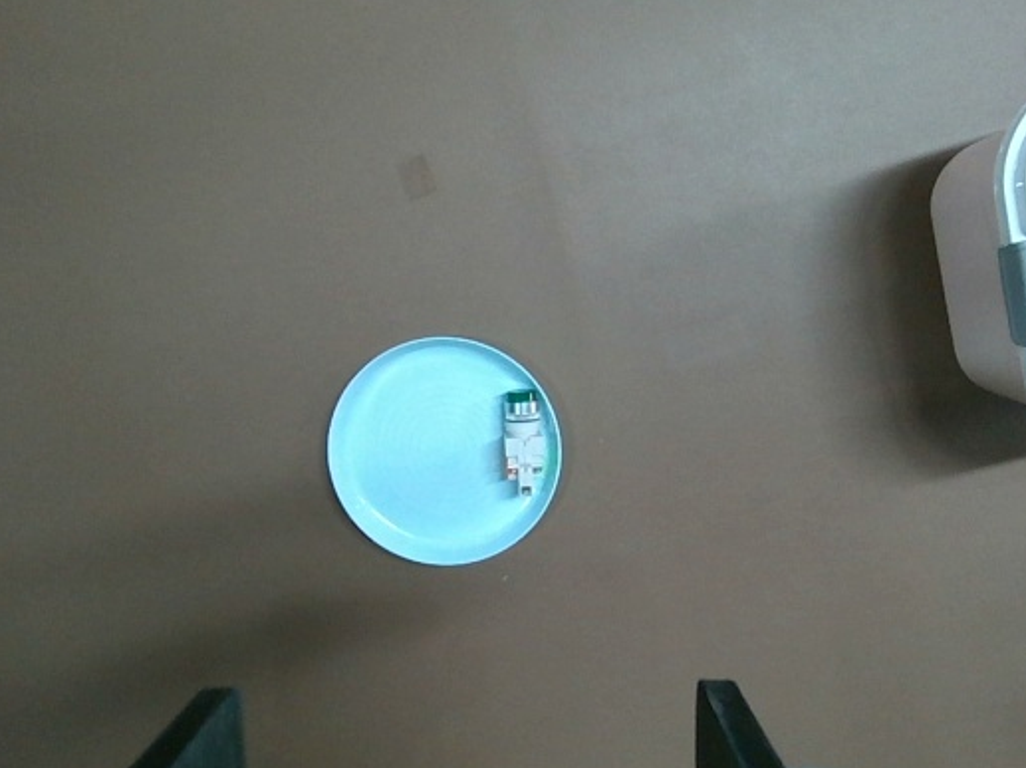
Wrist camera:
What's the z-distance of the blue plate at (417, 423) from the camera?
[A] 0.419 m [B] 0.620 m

B

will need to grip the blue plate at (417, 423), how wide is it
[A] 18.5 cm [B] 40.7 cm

A

